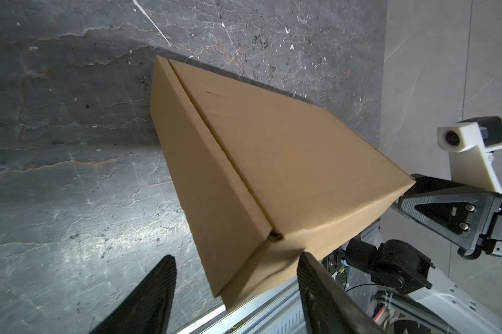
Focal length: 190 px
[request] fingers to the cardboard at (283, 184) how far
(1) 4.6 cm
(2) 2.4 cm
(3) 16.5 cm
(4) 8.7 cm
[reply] (1)
